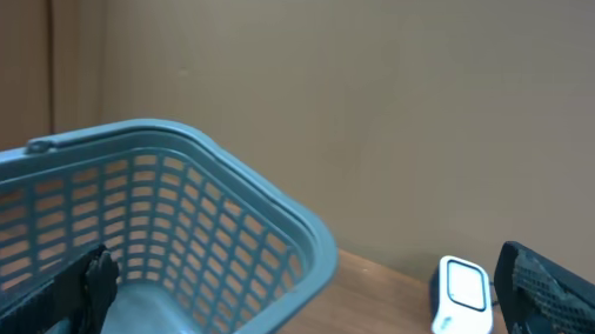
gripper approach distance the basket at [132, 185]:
32.5 centimeters
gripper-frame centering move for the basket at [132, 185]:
left: 21.8 centimeters; down: 20.0 centimeters
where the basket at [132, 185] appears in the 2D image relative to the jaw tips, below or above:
above
